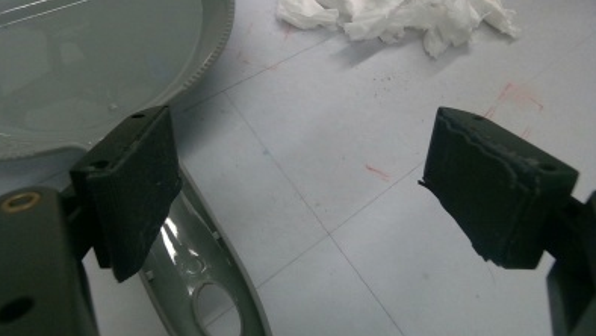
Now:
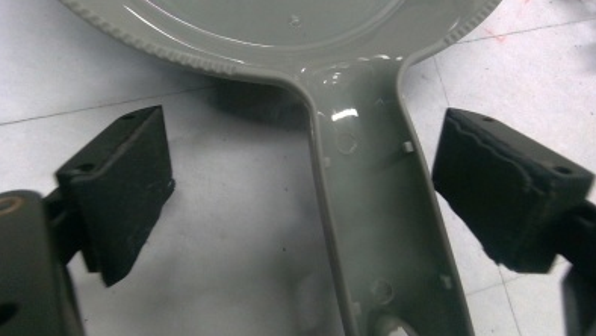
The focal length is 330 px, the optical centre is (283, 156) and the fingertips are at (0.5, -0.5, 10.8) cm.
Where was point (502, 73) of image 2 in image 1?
[282, 89]
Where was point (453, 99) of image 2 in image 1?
[249, 118]
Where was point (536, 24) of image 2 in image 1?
[297, 51]
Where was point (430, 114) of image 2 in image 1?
[234, 135]
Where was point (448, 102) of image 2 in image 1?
[246, 121]
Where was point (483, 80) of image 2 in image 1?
[269, 99]
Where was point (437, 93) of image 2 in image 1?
[236, 118]
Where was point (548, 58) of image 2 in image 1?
[312, 69]
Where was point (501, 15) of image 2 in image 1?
[269, 53]
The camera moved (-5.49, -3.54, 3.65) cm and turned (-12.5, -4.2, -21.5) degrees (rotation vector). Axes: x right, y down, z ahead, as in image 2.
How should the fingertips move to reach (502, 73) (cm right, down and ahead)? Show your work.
In image 1: (282, 89)
Lens distortion: small
Corrected for the turn = (282, 89) rotated by (12.5, 4.2, 21.5) degrees = (347, 20)
Parallax in x = 347 − 502 = -155 px
Pixels from centre = 347 − 283 = 64 px
Depth = (focal length × move right − pixels from centre × move ahead) ÷ parallax = (330 × (-5.49) − 64 × 3.65) ÷ (-155) = (-1811.7 − 233.6) ÷ (-155) = -2045.3 ÷ (-155) = 13.2 cm
Right of the camera ≈ 8.9 cm
Down from the camera ≈ -3.4 cm
Offset = (right, down, depth) − fingertips = (8.9, -3.4, 13.2) − (0.5, -0.5, 10.8) = (8.4, -2.9, 2.4) cm
Between the fingers? no
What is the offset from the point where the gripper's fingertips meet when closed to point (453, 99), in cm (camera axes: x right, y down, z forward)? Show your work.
In image 1: (249, 118)
Lens distortion: small
Corrected for the turn = (249, 118) rotated by (12.5, 4.2, 21.5) degrees = (303, 38)
Parallax in x = 303 − 453 = -150 px
Pixels from centre = 303 − 283 = 20 px
Depth = (focal length × move right − pixels from centre × move ahead) ÷ parallax = (330 × (-5.49) − 20 × 3.65) ÷ (-150) = (-1811.7 − 73) ÷ (-150) = -1884.7 ÷ (-150) = 12.6 cm
Right of the camera = (x − centre x) × depth ÷ focal length = (453 − 283) × 12.6 ÷ 330 = 6.5 cm
Down from the camera = (y − centre y) × depth ÷ focal length = (99 − 156) × 12.6 ÷ 330 = -2.2 cm
Offset = (right, down, depth) − fingertips = (6.5, -2.2, 12.6) − (0.5, -0.5, 10.8) = (6.0, -1.7, 1.8) cm
Between the fingers? no
